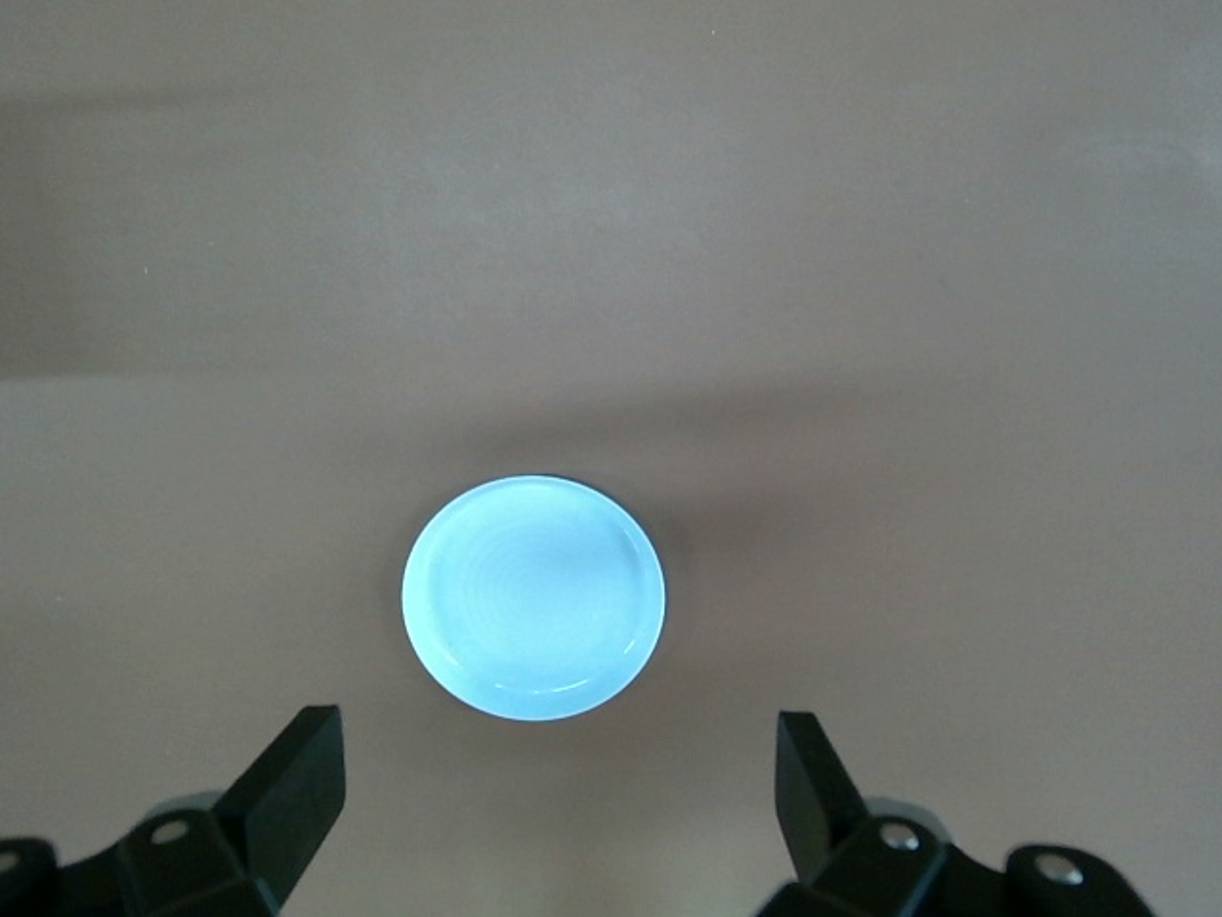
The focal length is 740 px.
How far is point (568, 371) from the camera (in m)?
0.506
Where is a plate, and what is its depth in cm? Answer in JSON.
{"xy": [537, 600], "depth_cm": 53.7}
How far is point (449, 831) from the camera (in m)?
0.576
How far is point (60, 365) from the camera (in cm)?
49.6
